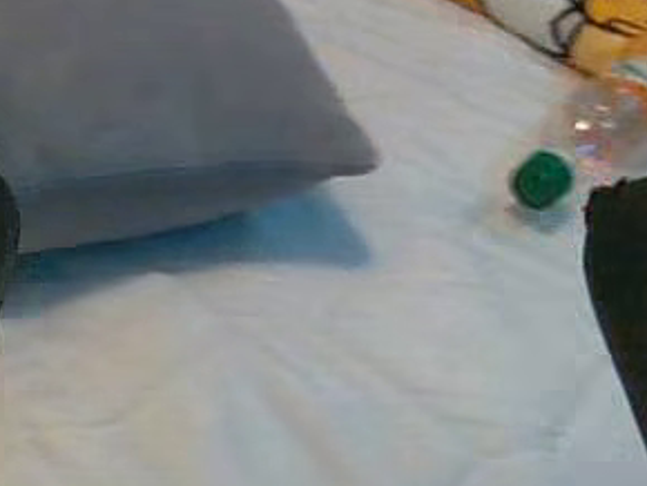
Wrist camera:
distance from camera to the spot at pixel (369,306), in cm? Roughly 44.3 cm.
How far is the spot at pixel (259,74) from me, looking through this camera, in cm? That's 42.1 cm.
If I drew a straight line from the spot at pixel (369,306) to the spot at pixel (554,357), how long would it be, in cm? roughly 8.6 cm
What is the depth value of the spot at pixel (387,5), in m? Roughly 0.727 m from the viewpoint.
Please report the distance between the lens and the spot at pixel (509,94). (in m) That's 0.620 m.
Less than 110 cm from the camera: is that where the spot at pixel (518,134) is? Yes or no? Yes
